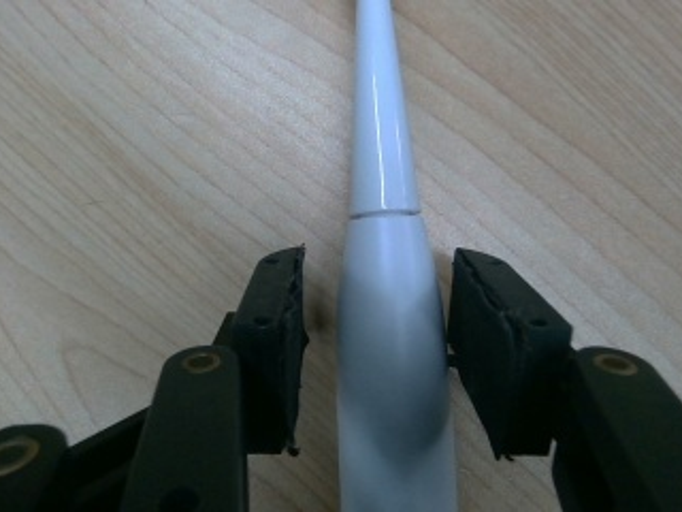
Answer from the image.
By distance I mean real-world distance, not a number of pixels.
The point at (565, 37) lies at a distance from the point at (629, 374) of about 8.8 cm.
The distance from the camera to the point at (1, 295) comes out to 11.3 cm.
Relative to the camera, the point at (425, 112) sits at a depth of 11.4 cm.
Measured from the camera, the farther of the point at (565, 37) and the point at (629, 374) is the point at (565, 37).
